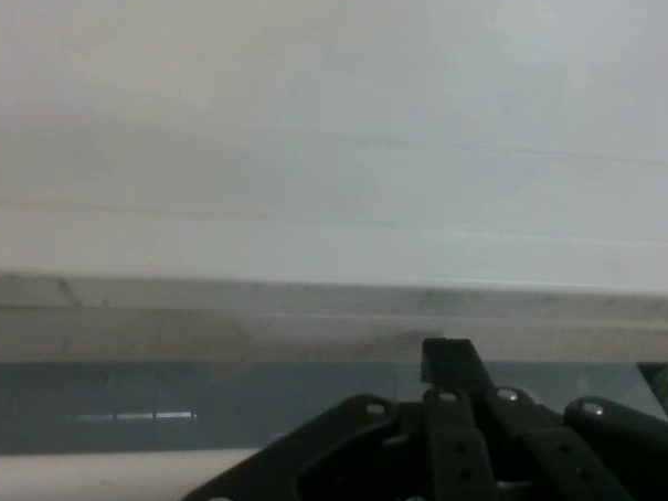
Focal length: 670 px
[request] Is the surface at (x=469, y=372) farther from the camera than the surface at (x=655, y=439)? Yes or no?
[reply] yes
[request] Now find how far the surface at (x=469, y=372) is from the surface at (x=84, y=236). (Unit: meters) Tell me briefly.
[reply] The distance is about 0.100 meters.
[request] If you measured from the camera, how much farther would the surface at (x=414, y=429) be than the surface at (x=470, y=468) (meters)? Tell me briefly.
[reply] The surface at (x=414, y=429) sits 0.027 meters further back.
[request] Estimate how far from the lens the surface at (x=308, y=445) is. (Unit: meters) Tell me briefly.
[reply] The camera is 0.118 meters from the surface at (x=308, y=445).
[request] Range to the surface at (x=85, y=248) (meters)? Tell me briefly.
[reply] It's roughly 0.166 meters from the lens.
